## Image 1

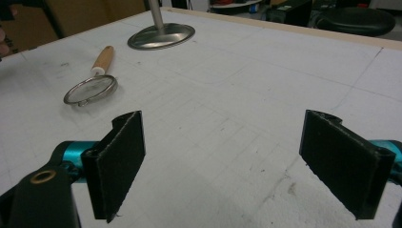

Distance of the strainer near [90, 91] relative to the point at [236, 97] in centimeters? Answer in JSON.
{"answer_cm": 21.2}
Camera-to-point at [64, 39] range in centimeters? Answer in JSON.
{"answer_cm": 52.4}
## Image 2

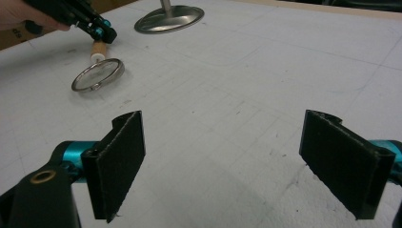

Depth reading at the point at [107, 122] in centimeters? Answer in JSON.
{"answer_cm": 21.5}
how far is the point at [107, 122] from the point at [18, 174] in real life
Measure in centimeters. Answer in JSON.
{"answer_cm": 8.5}
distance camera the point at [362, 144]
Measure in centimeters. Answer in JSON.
{"answer_cm": 6.8}
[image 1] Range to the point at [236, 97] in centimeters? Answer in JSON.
{"answer_cm": 24.6}
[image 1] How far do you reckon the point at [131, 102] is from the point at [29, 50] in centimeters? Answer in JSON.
{"answer_cm": 40.5}
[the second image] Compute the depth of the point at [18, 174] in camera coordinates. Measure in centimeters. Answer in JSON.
{"answer_cm": 18.1}
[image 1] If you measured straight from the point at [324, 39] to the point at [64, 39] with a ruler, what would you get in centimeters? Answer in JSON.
{"answer_cm": 58.7}
